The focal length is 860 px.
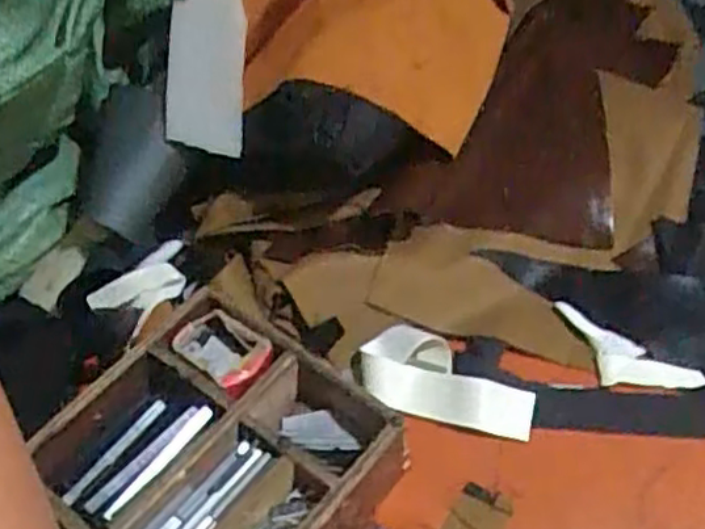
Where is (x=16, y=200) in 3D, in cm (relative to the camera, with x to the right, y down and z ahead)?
(-31.9, -6.1, 80.7)

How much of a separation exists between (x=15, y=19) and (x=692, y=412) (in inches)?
24.56

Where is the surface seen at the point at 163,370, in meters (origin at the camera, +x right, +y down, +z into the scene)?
(-0.156, 0.087, 0.704)

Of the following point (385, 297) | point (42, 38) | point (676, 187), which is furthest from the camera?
point (676, 187)

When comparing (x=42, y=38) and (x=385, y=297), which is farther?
(x=385, y=297)

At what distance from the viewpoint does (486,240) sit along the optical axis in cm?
81.8

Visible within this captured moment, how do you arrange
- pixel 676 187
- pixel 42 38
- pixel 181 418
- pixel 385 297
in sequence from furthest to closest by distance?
pixel 676 187 → pixel 385 297 → pixel 181 418 → pixel 42 38

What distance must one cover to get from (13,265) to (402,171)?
14.54 inches

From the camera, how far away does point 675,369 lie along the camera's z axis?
750 millimetres

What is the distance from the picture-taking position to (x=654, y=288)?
80.0 centimetres

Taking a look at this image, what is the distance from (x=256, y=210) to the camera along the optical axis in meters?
0.80

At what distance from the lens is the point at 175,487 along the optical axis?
641 mm

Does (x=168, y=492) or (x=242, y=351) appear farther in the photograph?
(x=242, y=351)

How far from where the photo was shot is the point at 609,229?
2.850 feet

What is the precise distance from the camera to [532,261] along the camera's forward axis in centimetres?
81.8

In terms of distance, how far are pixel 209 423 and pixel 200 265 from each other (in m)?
0.20

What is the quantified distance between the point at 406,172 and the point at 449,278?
0.11 m

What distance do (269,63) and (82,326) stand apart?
0.39 meters

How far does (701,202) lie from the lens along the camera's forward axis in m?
0.87

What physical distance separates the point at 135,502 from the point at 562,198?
470 millimetres

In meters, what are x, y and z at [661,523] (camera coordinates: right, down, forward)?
(0.239, 0.200, 0.674)

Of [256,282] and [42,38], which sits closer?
[42,38]

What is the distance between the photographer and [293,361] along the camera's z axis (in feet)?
2.27
